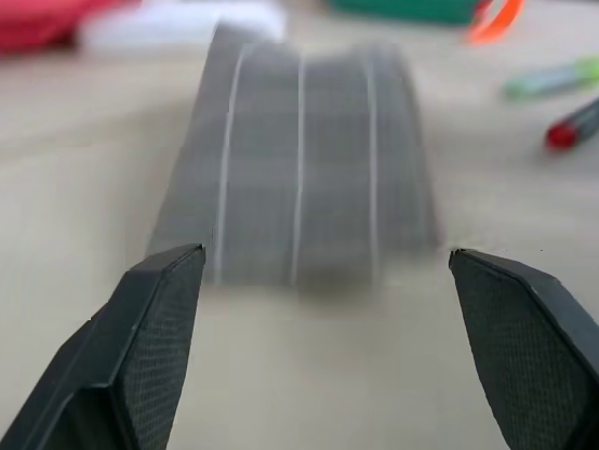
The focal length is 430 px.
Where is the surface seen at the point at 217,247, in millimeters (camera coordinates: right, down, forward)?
(-35, 9, 182)

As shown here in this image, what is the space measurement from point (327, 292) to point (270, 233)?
0.037 metres

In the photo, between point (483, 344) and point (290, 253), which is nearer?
point (483, 344)

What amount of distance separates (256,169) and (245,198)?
1.7 centimetres

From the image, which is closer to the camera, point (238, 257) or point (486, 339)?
point (486, 339)

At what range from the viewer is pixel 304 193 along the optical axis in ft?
0.641

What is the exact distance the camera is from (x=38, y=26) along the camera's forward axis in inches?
13.38

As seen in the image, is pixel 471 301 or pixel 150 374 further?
pixel 471 301

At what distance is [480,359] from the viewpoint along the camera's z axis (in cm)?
8.6

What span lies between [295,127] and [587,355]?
176 mm

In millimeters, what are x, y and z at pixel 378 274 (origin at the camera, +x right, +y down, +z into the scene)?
(32, 20, 173)

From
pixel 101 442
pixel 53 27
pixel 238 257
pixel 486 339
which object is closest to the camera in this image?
pixel 101 442

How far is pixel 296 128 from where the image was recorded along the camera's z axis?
0.707ft

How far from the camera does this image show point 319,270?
0.573 ft

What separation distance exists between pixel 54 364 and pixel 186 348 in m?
0.029

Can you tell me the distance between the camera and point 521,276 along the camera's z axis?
0.248 feet

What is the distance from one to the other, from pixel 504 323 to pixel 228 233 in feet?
0.420

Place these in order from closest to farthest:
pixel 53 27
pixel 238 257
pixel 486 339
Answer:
pixel 486 339, pixel 238 257, pixel 53 27

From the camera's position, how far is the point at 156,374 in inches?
2.68

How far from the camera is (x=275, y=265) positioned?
17.7 cm

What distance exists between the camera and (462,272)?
9.8 cm

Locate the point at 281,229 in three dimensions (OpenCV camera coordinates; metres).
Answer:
(-0.008, 0.002, 0.186)
